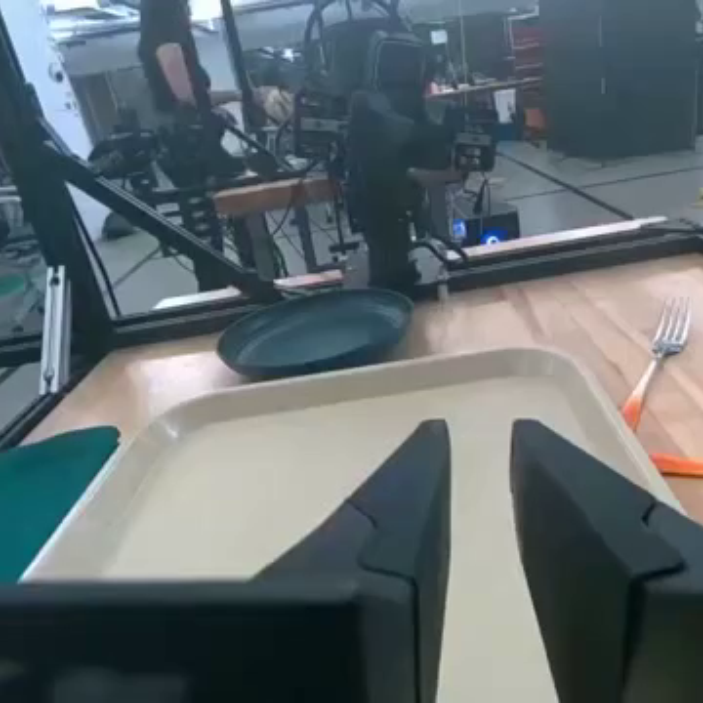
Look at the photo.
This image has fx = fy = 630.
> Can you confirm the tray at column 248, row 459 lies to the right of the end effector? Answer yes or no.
No.
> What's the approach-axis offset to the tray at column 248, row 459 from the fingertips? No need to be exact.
31 cm.
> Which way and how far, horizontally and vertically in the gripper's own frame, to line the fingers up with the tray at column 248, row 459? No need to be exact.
Left 14 cm, down 18 cm.
